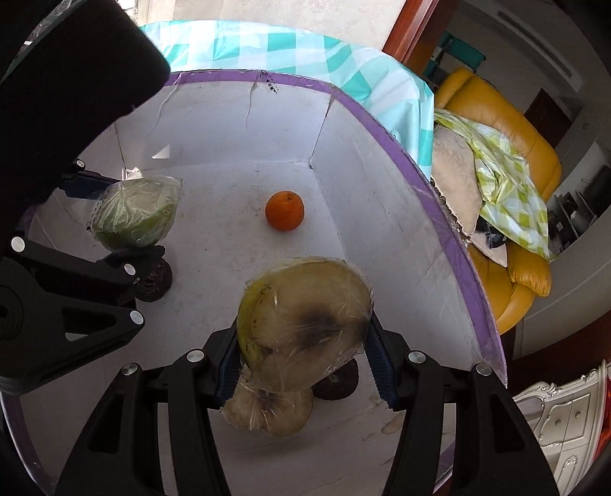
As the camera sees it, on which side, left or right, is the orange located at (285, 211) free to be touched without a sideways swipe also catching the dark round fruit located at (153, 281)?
right

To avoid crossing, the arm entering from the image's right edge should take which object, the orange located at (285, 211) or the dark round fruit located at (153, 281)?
the orange

